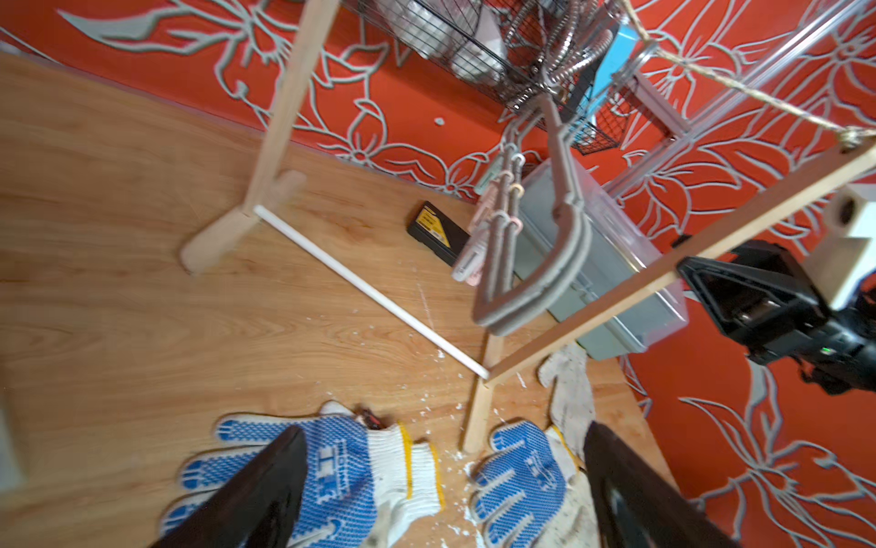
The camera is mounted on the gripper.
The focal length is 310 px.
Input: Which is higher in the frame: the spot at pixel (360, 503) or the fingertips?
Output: The fingertips are higher in the frame.
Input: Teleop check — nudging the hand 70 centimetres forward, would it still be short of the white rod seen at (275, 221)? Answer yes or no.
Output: no
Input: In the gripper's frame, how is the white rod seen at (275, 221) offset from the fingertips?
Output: You'd move 23.3 centimetres left, 5.4 centimetres down and 34.3 centimetres forward.
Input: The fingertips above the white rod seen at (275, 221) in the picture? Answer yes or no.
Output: No.
